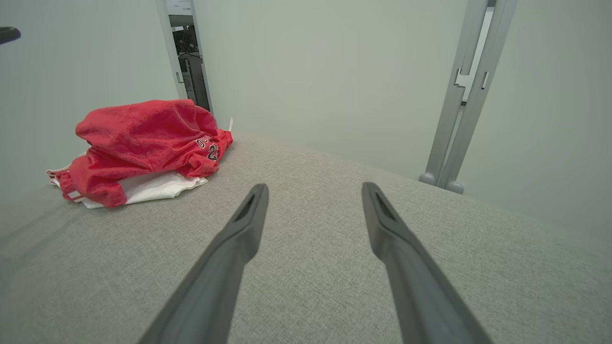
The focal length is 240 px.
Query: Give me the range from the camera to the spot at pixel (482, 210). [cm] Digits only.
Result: 30.3
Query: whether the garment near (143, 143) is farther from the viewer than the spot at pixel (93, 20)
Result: No
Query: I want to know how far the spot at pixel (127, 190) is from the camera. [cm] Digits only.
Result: 31.1
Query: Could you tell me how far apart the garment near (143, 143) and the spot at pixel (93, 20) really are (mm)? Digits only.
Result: 614
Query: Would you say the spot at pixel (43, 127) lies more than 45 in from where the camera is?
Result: No
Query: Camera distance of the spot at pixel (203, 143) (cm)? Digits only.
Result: 36.5
